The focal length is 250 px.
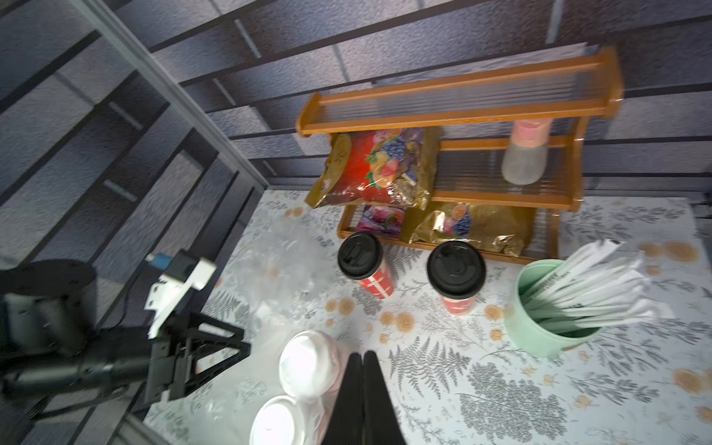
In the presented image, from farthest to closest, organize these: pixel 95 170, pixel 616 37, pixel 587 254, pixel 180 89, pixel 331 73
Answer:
pixel 180 89
pixel 95 170
pixel 331 73
pixel 616 37
pixel 587 254

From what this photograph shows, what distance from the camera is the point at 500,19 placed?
38.0 cm

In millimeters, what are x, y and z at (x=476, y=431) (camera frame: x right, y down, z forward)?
(195, 323, 416)

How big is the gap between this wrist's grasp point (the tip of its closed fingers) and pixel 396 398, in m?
0.467

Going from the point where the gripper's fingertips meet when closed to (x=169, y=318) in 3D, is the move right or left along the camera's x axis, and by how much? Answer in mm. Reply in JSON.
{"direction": "left", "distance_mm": 226}

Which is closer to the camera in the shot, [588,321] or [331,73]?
[588,321]

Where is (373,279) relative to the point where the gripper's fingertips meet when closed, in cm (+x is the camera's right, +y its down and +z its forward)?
(2.6, 4.4, 37.1)

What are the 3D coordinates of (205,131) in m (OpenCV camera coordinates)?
(-0.484, -0.274, 0.781)

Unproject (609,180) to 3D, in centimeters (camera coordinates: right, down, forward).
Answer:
(53.3, -8.8, 53.0)

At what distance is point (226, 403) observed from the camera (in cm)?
58.6

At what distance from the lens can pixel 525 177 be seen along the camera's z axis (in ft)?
1.392

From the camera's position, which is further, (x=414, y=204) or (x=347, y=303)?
(x=347, y=303)

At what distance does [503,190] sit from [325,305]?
45.8cm

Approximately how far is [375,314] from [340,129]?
379mm

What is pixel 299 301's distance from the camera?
0.655 m

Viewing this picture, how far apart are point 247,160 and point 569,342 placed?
956 mm

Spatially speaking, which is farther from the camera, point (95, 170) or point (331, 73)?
point (95, 170)

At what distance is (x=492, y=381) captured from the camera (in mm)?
441

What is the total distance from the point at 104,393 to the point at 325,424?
28.1 cm

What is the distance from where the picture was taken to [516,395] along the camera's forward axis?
42.1cm

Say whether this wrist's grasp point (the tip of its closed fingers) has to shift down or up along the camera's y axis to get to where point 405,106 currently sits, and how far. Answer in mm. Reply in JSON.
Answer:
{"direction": "up", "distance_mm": 247}

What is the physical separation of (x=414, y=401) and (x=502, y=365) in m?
0.171

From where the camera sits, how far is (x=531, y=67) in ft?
1.243

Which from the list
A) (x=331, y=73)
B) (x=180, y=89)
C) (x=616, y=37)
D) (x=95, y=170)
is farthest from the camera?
(x=180, y=89)

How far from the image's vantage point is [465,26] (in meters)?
0.399

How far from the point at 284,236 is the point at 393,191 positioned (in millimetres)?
447

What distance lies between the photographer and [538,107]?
1.099ft
